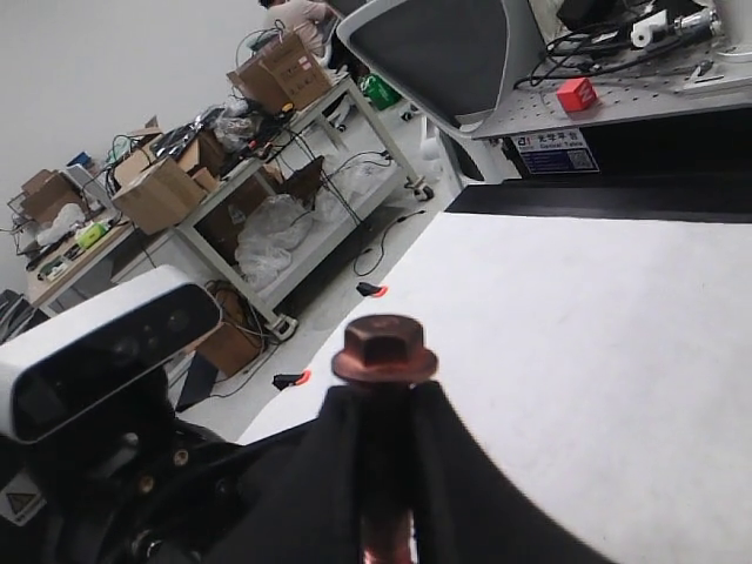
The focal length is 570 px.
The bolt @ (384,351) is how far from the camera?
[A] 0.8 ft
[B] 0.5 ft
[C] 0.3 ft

C

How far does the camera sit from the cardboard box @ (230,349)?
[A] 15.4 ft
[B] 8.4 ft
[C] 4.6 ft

B

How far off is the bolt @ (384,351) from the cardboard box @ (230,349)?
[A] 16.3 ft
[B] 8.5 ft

B

